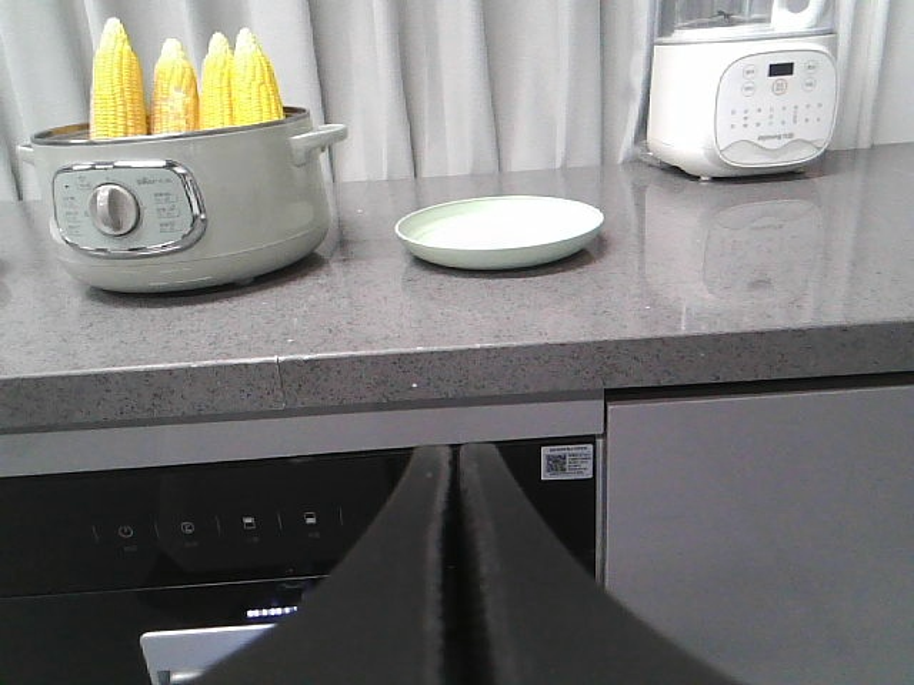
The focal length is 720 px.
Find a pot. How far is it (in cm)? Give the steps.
Position in the image: (220, 206)
Edge pixels: (181, 134), (193, 287)
Size in the image = sqrt((193 - 181)**2 + (287 - 134)**2) = 153 px
Physical size ~ 12.1 cm
Depth = focal length * physical size / size in the image = 720 * 12.1 / 153 = 56.9 cm
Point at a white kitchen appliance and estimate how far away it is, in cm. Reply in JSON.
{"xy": [744, 74], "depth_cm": 82.8}
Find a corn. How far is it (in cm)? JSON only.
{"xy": [119, 103], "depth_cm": 66.9}
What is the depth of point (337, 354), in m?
0.49
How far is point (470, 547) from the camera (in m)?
0.09
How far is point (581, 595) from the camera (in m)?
0.07
